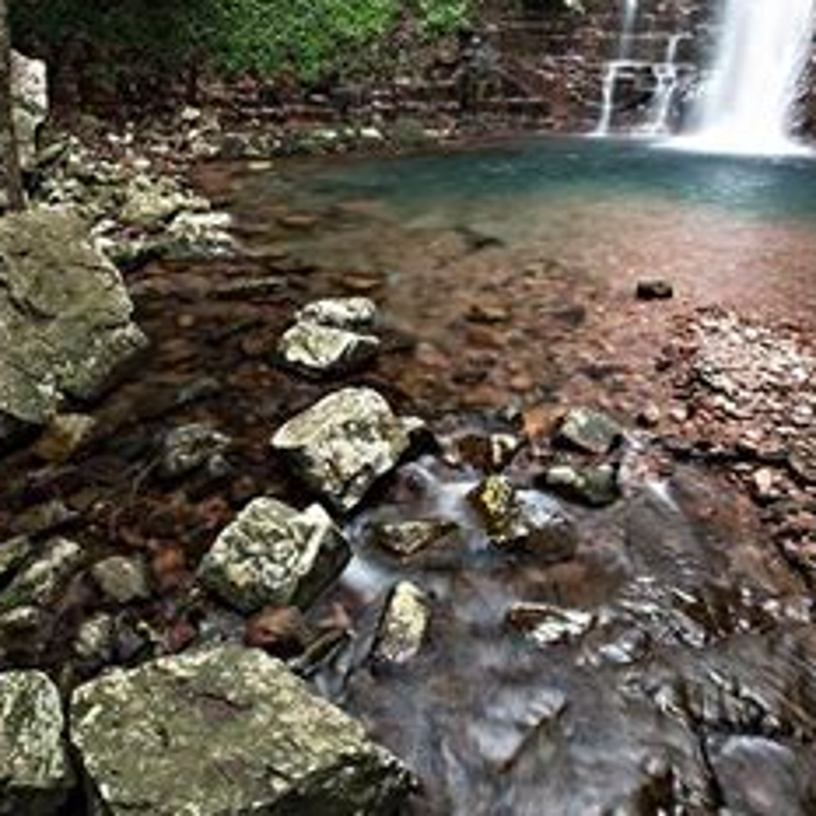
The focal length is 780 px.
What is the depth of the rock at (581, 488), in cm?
400.8
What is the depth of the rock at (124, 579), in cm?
337.3
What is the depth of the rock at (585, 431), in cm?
446.1
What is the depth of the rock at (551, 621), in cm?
323.1
